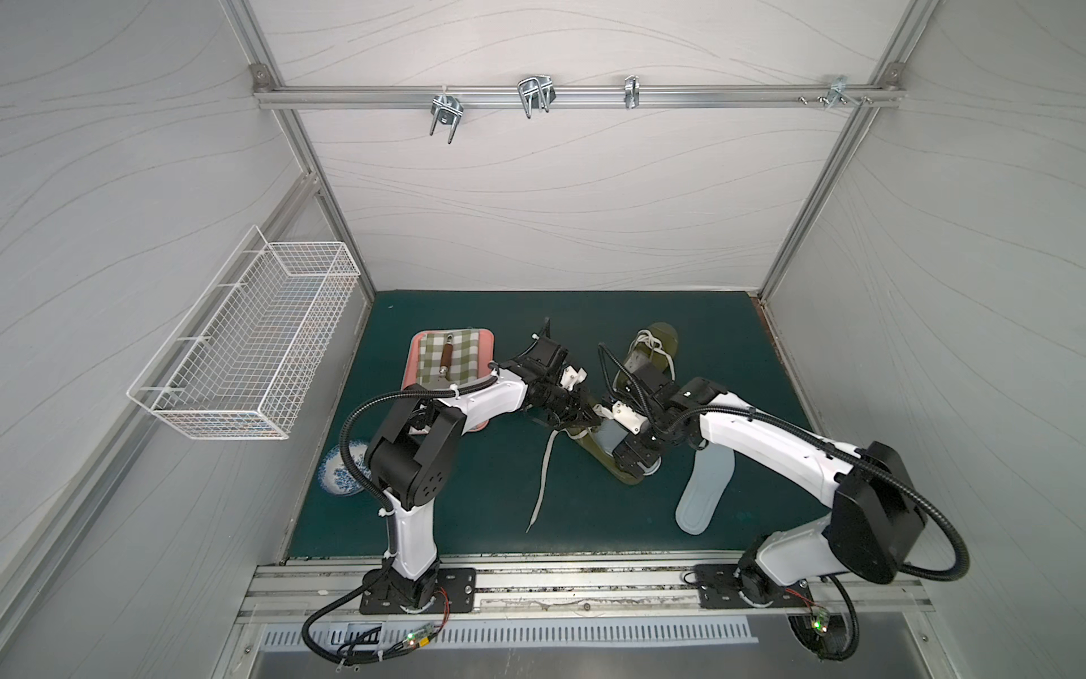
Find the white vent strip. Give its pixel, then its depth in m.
(617, 634), 0.713 m
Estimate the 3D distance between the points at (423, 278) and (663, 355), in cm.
71.7
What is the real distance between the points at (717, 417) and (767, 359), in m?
0.64
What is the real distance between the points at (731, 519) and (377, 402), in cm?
72.6
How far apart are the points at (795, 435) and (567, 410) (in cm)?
40.7
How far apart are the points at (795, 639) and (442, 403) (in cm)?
72.8
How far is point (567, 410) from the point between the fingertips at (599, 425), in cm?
10.8
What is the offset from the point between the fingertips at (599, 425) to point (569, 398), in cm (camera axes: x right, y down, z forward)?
-6.6, -6.7, -6.0
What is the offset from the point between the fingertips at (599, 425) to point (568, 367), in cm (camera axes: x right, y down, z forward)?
-6.6, -12.2, 0.9
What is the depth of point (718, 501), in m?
0.85
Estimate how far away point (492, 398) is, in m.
0.60
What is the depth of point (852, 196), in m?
0.93
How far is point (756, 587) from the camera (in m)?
0.66
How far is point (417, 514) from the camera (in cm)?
54.8
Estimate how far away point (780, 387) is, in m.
1.06
